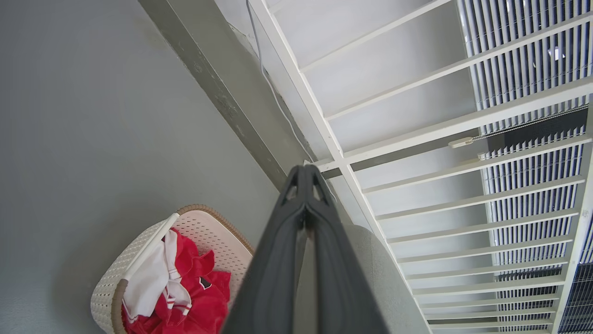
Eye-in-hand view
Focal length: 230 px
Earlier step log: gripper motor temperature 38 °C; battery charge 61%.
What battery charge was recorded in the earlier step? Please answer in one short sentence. The recorded battery charge was 61%.
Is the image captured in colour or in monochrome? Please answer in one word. Colour
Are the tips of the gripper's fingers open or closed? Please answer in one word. Closed
What's the depth of point (x=411, y=256) in this frame, in cm? 122.6cm
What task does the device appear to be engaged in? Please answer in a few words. Handling laundry
please estimate depth for point (x=506, y=171)
(in cm) 83.6cm
Checking: how far is point (x=419, y=165) from my camera right now, in cm? 106.3cm
Of point (x=490, y=314) and the laundry basket at (x=204, y=225), which sits deeper in the scene? Point (x=490, y=314)
